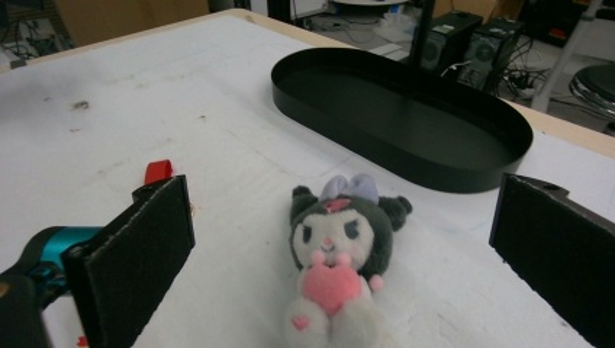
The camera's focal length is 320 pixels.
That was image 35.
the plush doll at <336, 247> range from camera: 17.7 cm
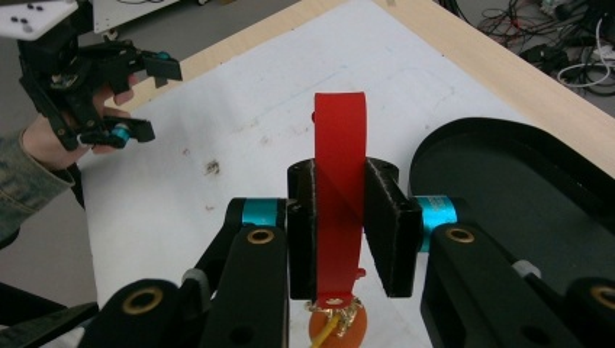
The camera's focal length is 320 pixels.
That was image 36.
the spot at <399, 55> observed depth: 43.7 cm
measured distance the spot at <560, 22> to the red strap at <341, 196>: 164.0 cm
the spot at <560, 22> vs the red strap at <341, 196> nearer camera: the red strap at <341, 196>
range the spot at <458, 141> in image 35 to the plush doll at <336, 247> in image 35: 21.6 cm
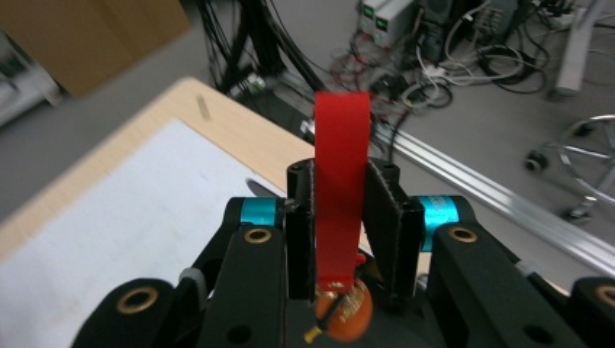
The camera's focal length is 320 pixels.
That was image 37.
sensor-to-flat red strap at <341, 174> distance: 11.0 cm
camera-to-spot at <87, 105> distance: 160.3 cm
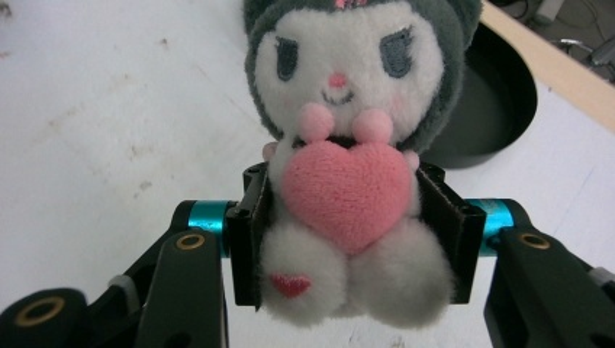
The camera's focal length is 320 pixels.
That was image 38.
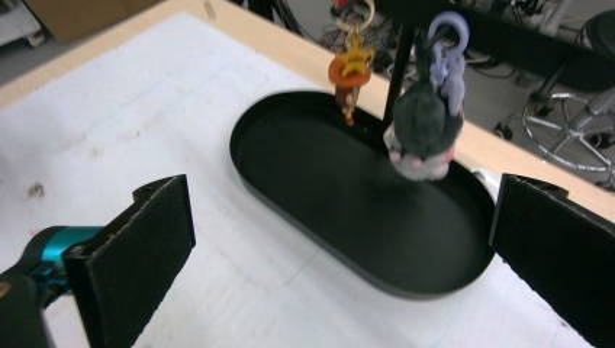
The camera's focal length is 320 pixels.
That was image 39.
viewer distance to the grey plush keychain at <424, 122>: 23.6 cm
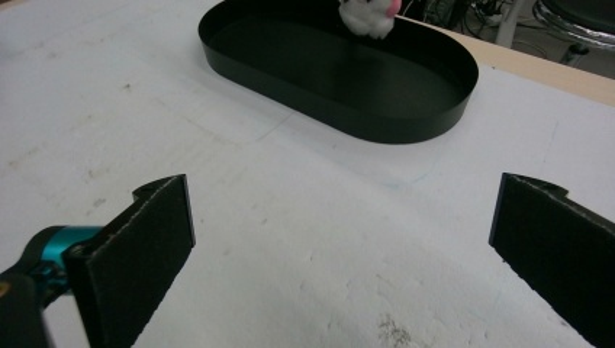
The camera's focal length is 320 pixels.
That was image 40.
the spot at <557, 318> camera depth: 17.6 cm
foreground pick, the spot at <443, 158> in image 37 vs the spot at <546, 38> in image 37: the spot at <443, 158> in image 37
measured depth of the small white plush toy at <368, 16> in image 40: 29.6 cm
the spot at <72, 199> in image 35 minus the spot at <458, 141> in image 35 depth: -5.4 cm
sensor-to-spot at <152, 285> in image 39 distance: 7.2 cm
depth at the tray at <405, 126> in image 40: 24.6 cm
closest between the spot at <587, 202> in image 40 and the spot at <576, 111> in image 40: the spot at <587, 202> in image 40
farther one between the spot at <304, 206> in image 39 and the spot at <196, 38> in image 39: the spot at <196, 38> in image 39
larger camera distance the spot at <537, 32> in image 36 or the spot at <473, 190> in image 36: the spot at <537, 32> in image 36
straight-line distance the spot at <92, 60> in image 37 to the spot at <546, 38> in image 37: 215.6 cm
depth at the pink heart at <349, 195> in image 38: 7.4 cm
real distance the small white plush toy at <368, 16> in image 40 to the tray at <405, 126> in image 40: 12.5 cm
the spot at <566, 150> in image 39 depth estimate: 107.2 cm
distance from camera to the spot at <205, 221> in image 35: 25.3 cm
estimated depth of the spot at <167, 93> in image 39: 44.4 cm
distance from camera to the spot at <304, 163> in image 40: 25.3 cm
